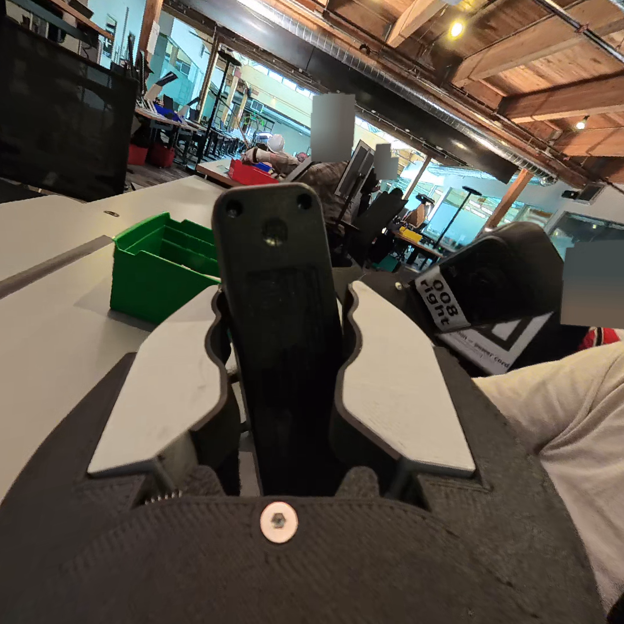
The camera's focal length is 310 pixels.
Where along the depth axis is the long black plastic power strip at <279, 320>, counting from the camera in inches?

around 4.3 inches

is the camera less than 26 inches away from the point at <72, 88>
True or false?

false

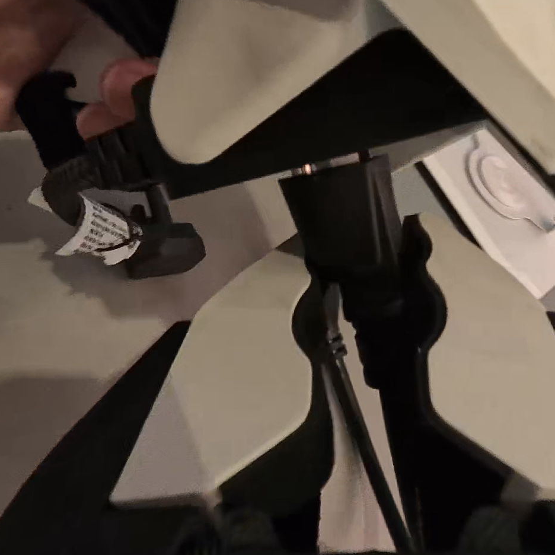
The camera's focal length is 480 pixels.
Where along the depth axis is the point at <530, 428>, counting from the camera in inches?

around 2.6 inches

is the camera less than 1 inch away from the point at <223, 507>
True or false?

false

